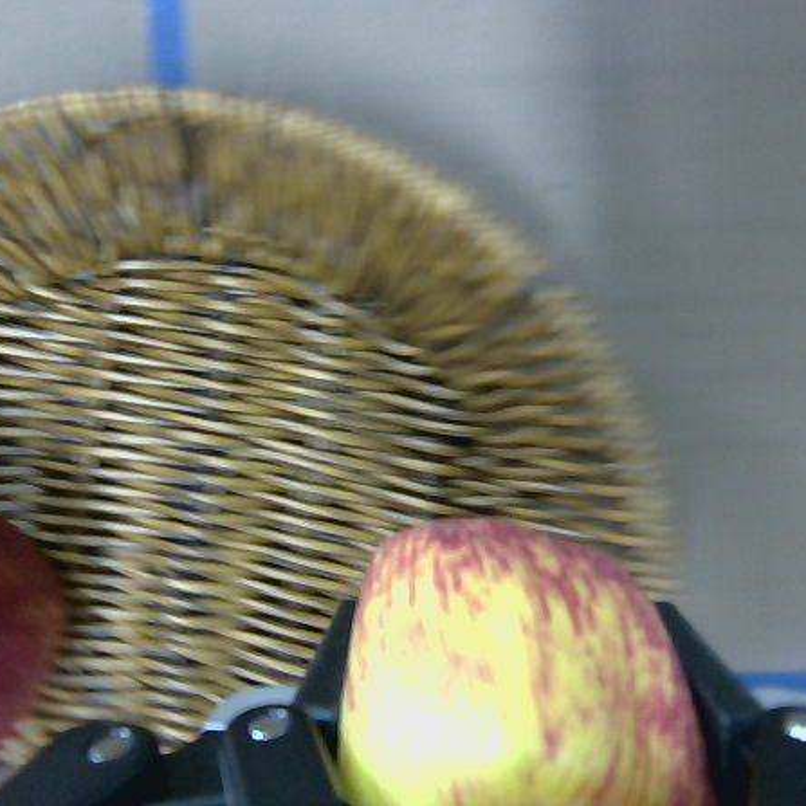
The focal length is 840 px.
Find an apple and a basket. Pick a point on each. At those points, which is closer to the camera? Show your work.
Apple: at (511, 680), depth ≈ 11.0 cm
Basket: at (294, 302), depth ≈ 22.7 cm
Depths: 11.0 < 22.7
Closer to the camera: apple
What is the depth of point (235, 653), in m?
0.24
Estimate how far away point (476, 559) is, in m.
0.13
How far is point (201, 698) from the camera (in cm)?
24.1
